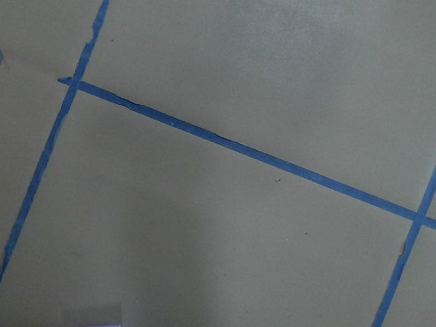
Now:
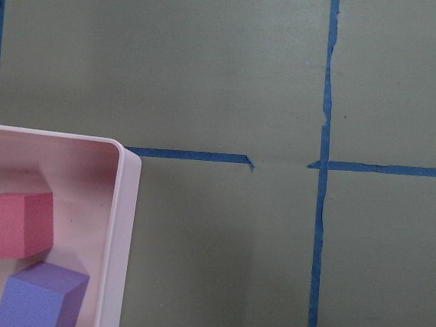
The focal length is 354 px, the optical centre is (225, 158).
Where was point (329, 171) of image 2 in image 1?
[78, 91]
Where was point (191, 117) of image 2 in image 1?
out of view
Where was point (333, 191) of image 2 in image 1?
[76, 113]
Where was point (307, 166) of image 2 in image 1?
[58, 79]
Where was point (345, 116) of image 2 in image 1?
[112, 40]
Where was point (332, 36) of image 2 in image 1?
out of view
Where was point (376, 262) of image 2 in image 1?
[96, 198]
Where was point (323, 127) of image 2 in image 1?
[86, 44]
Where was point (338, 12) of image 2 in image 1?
out of view
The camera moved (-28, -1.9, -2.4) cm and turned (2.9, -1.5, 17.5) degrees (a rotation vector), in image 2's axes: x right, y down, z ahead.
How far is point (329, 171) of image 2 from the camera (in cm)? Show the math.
Match in image 1: (78, 91)
Lens distortion: small
Without the rotation = (78, 91) rotated by (-2.9, 1.5, -17.5) degrees = (79, 155)
Disparity in x = 79 − 329 = -250 px
Pixels from centre = 79 − 225 = -146 px
Depth = (focal length × move right − pixels from centre × move ahead) ÷ disparity = (354 × (-28) − (-146) × (-2.4)) ÷ (-250) = (-9912 − 350.4) ÷ (-250) = -10262.4 ÷ (-250) = 41.0 cm
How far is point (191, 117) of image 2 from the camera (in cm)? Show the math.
Match in image 1: out of view, so can't triangulate
Depth ≈ 41.6 cm
